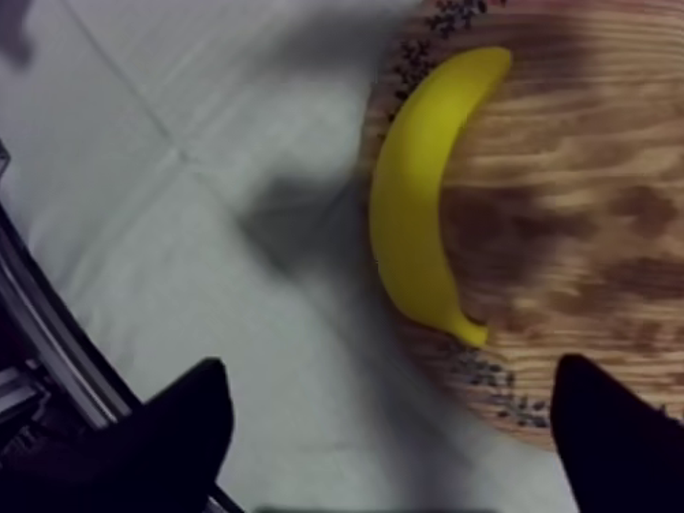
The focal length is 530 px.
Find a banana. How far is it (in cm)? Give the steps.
Position in the image: (410, 205)
Edge pixels: (424, 325), (445, 61)
Span in the image = √((445 - 424)² + (325 - 61)²) = 265 px
Actual span ≈ 12.8 cm
Distance from the camera = focal length · actual span / span in the image = 530 · 12.8 / 265 = 25.6 cm
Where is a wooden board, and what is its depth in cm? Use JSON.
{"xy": [650, 205], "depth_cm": 26.1}
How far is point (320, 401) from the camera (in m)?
0.291
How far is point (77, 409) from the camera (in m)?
0.300
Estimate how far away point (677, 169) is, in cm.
25.7
